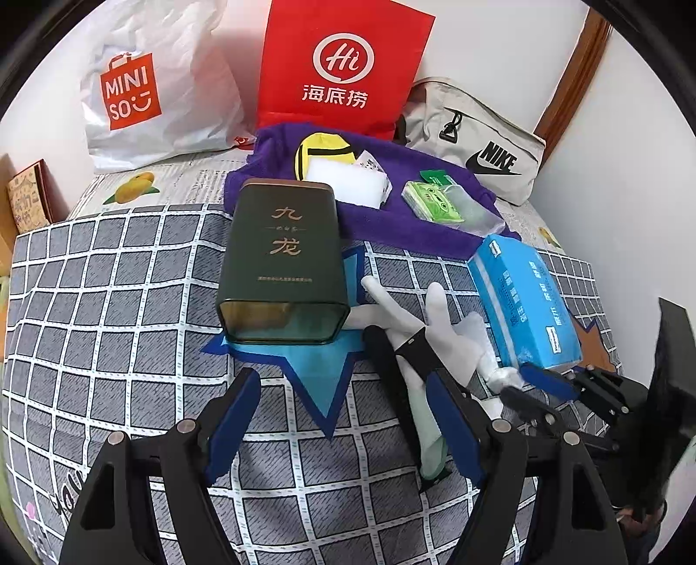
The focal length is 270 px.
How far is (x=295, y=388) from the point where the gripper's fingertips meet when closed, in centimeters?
6.3

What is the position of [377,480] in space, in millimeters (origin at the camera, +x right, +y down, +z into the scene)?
(23, 122, 152)

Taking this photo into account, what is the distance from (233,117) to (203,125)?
5.7cm

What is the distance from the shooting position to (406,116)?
1.222 ft

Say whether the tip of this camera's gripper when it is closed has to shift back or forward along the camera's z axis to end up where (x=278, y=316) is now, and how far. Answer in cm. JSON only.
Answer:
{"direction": "forward", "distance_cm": 2.7}

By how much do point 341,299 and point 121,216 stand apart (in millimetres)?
242

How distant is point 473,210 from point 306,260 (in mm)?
297

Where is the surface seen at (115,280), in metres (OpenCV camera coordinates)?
(-0.205, -0.019, 0.175)

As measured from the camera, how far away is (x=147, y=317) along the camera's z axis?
0.170m

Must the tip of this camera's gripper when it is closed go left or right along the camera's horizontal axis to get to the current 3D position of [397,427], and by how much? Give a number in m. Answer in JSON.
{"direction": "right", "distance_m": 0.039}

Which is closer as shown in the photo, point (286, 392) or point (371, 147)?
point (286, 392)

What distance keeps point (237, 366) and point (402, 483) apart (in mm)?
144

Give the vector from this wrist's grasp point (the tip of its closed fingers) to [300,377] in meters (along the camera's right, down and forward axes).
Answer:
(-0.030, 0.019, 0.053)

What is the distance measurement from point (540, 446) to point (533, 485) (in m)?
0.202

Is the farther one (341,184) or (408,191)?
(408,191)

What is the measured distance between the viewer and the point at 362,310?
210mm

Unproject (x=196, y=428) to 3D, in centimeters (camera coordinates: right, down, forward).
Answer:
(-4.7, 4.0, 6.9)

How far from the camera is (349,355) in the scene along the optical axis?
201 millimetres

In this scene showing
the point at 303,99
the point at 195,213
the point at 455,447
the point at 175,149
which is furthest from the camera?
the point at 303,99

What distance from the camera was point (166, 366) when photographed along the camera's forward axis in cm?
15.6

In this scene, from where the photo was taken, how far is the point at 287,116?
331 millimetres

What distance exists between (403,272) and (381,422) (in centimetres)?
14.7

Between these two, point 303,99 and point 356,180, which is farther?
point 303,99

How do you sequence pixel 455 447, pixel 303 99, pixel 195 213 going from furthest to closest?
pixel 303 99 > pixel 195 213 > pixel 455 447

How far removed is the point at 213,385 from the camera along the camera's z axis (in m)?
0.162

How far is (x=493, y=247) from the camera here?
250mm

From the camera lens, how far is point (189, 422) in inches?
2.78
